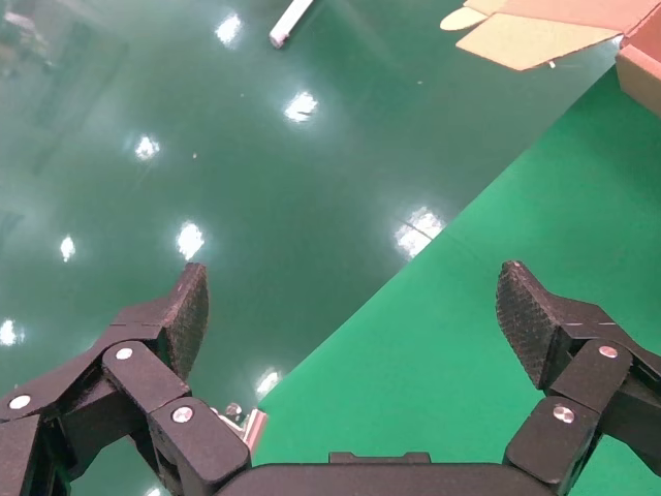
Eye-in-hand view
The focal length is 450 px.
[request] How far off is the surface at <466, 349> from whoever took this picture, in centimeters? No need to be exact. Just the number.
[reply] 32
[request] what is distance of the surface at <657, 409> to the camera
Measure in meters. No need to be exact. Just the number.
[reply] 0.10
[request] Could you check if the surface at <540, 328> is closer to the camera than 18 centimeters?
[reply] Yep
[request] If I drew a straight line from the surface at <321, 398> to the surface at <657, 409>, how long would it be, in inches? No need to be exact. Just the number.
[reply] 12
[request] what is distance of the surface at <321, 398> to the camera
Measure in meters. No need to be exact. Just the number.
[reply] 0.38
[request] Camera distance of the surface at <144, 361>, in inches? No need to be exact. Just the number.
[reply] 4
